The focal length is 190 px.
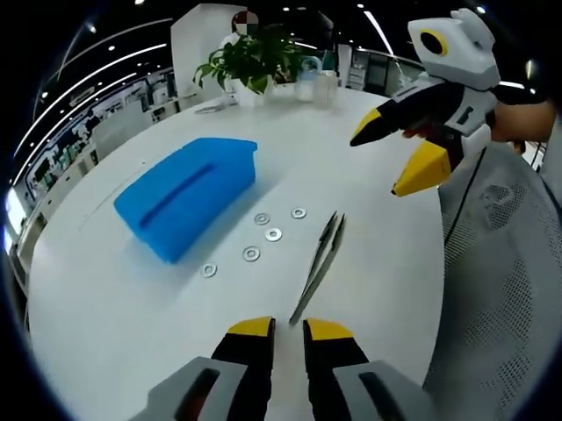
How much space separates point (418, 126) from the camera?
12.9cm

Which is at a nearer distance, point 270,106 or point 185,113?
point 270,106

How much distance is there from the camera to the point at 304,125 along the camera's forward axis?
397mm

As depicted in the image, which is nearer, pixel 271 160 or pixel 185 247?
pixel 185 247

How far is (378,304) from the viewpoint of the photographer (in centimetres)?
13.3

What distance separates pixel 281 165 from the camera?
271 mm

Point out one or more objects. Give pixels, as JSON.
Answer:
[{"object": "mesh chair", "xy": [500, 263]}]

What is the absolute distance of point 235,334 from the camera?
83 millimetres

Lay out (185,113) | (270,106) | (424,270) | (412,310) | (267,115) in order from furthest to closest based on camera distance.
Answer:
1. (185,113)
2. (270,106)
3. (267,115)
4. (424,270)
5. (412,310)

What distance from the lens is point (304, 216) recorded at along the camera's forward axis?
0.200 metres

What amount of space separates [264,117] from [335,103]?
1.153 feet

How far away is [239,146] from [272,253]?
15.0cm

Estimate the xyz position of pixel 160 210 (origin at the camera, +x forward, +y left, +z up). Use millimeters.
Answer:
(207, 177, 24)

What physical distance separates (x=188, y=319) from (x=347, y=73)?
622.4 cm

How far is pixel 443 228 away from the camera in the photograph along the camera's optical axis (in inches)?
7.55

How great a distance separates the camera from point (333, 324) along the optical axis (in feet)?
0.310

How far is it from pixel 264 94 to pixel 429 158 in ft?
2.157

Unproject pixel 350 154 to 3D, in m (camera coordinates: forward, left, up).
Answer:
(0.297, -0.107, 0.128)
